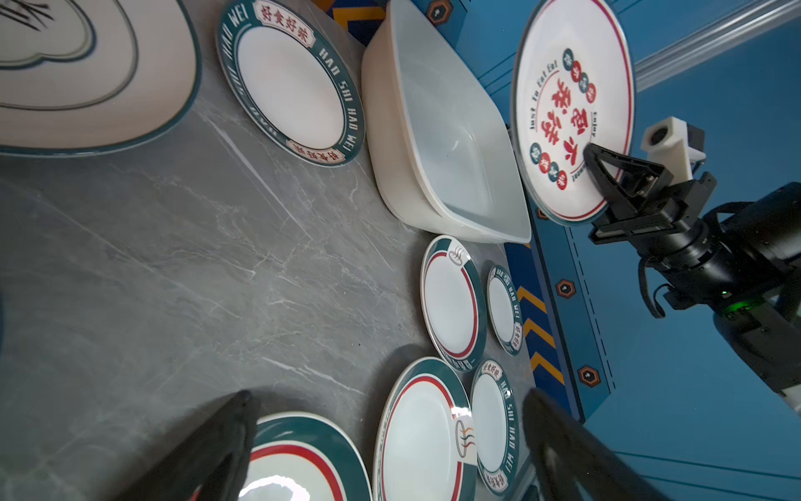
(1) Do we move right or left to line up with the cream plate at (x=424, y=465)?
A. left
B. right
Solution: B
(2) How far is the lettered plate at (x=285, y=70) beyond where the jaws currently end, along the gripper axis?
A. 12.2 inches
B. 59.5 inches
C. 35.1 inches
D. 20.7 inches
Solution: A
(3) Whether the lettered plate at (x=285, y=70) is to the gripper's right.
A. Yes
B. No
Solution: B
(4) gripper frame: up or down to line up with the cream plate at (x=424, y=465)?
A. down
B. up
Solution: A
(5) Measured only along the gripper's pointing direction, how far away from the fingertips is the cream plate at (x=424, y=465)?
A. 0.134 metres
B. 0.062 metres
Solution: A
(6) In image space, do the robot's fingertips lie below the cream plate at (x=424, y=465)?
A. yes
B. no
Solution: B
